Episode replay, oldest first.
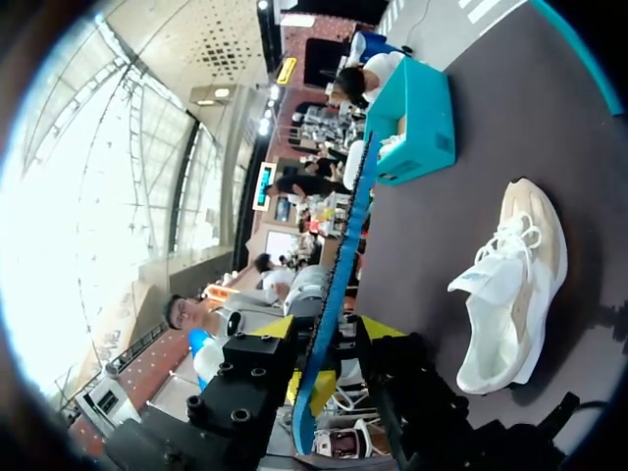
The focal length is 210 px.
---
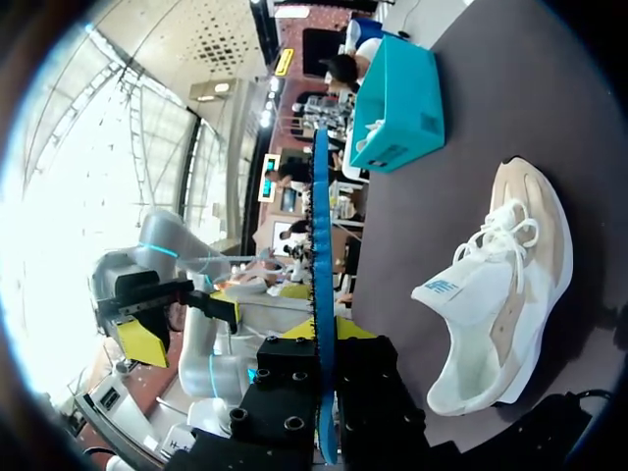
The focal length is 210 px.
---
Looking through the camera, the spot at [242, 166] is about 6.0 m away.
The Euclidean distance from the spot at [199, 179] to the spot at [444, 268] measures 6.6 m.
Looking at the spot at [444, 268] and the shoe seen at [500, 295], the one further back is the spot at [444, 268].
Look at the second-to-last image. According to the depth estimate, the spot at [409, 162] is 0.5 m from the camera.
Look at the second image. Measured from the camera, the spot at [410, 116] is 0.3 m away.
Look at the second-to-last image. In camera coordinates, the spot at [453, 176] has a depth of 0.4 m.
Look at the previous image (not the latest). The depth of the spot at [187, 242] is 5.0 m.
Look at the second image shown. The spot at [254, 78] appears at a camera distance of 4.6 m.
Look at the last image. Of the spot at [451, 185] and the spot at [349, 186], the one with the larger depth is the spot at [349, 186].
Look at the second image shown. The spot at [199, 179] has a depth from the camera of 5.2 m.
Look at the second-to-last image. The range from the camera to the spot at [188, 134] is 4.5 m.
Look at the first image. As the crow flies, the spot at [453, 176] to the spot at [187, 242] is 6.4 m.
